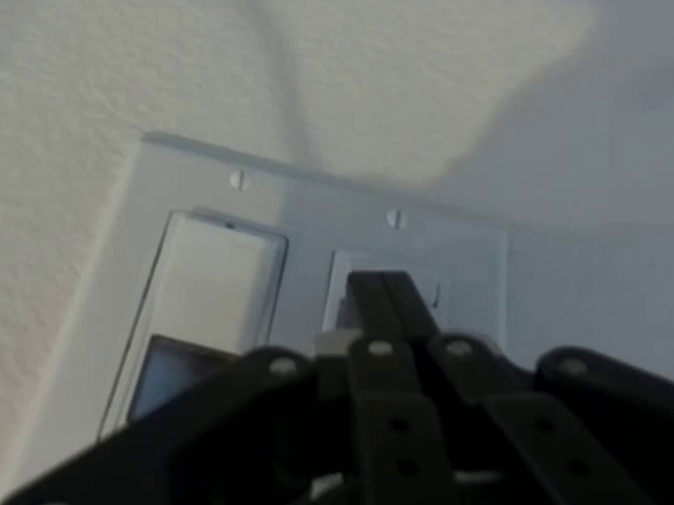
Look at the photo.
What distance is the rocker at x=217, y=279 from the camera at in centimeters? Leave out the unit. 18.2
what depth is point x=411, y=138 at
Give it in centimeters. Leave out the unit. 23.0
Tell me how far into the scene point x=88, y=369 sits, measured from the camera. Give it in centimeters. Leave out the unit. 16.2
How distant is point x=293, y=328 from the rocker at x=217, y=279 in centimeters? Leave out the unit. 2.4
camera to point x=283, y=373 distance pls
Give it in centimeters. Leave out the unit. 11.7
Tell me if point x=293, y=328 is beyond 27 centimeters from the camera. Write 1 for yes and 0 for no. 0
Can you measure point x=61, y=116 to point x=283, y=373 in centimeters? Leave out the unit. 12.6
